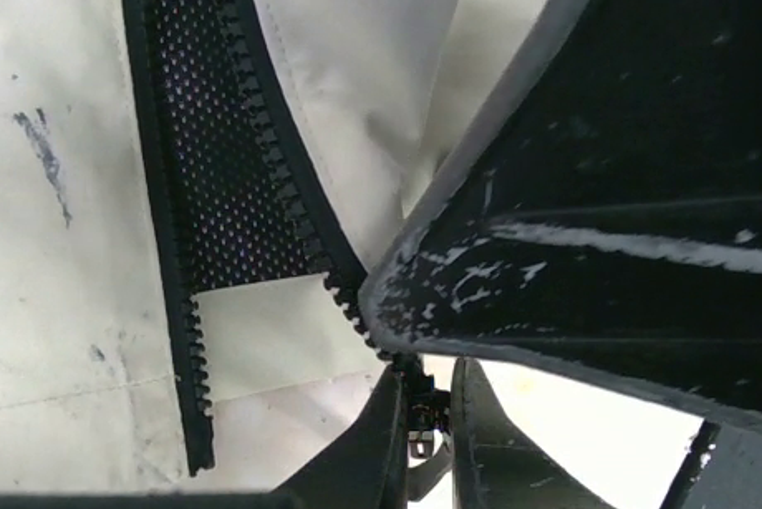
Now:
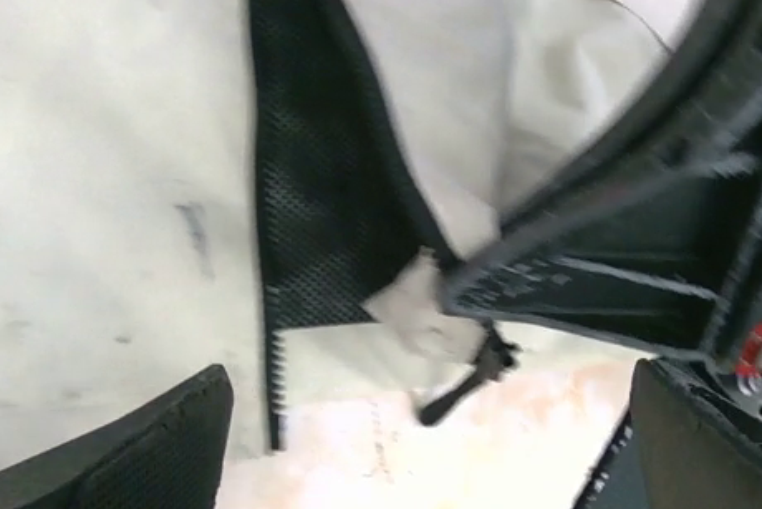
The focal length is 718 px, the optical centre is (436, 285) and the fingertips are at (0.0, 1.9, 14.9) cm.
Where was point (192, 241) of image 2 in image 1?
[40, 167]
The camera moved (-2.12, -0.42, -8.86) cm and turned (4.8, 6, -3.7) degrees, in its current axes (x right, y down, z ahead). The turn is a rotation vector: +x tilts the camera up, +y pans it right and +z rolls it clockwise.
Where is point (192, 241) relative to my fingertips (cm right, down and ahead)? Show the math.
Match in image 1: (40, 167)
Lens distortion: small
Corrected for the turn = (40, 167) rotated by (-4.8, -6, 3.7) degrees = (-52, 193)
Disparity in x = -52 - 192 = -244 px
Pixels from centre = -52 - 436 = -488 px
Depth = (focal length * move right - pixels from centre * move ahead) / disparity = (718 * (-2.12) - (-488) * (-8.86)) / (-244) = (-1522.16 - 4323.68) / (-244) = -5845.84 / (-244) = 24.0 cm
Right of the camera = (x - centre x) * depth / focal length = (192 - 436) * 24.0 / 718 = -8.2 cm
Down from the camera = (y - centre y) * depth / focal length = (241 - 285) * 24.0 / 718 = -1.5 cm
From the fingertips = (right, down, depth) - fingertips = (-8.2, -1.5, 24.0) - (0.0, 1.9, 14.9) = (-8.2, -3.4, 9.1) cm
Between the fingers? no
